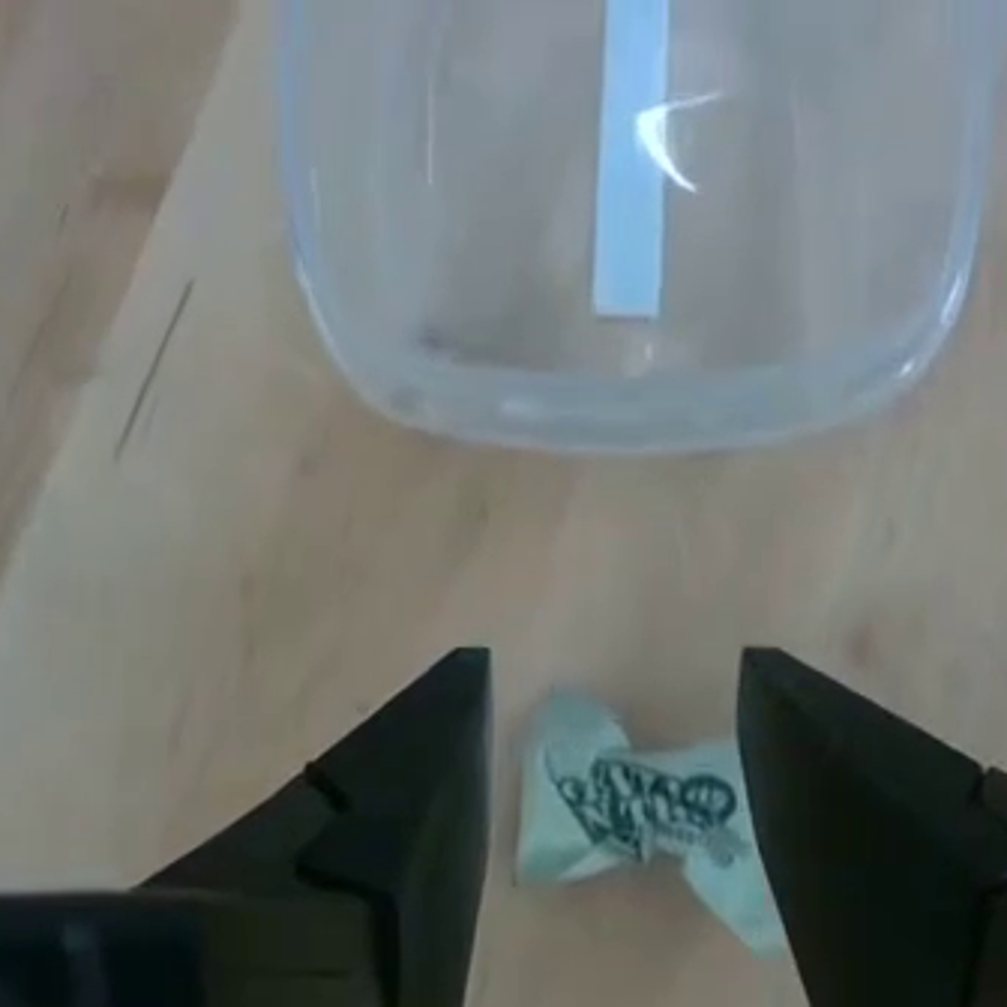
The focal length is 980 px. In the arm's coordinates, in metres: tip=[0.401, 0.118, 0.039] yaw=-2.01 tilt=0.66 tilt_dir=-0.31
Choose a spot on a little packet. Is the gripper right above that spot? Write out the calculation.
Little packet: at (633, 816)
Where the gripper would land: (637, 734)
Gap right in the image ≈ -0.001 m
Gap up in the image ≈ -0.012 m
Image right, in the arm's axes = (cos(yaw), sin(yaw)) = (cos(-2.01), sin(-2.01)) = (-0.425, -0.905)
Image up, in the arm's axes = (-sin(yaw), cos(yaw)) = (0.905, -0.425)
Move = gap right × image right + gap up × image up = -0.001 × (-0.425, -0.905) + (-0.012) × (0.905, -0.425) = (-0.010, 0.006) m
New position = tip + move = (0.401, 0.118) + (-0.010, 0.006) = (0.391, 0.124) m
Length of the move = √((-0.010)² + 0.006²) = 0.012 m
Lined up (within 0.02 m)? 0.012 < 0.02, so yes
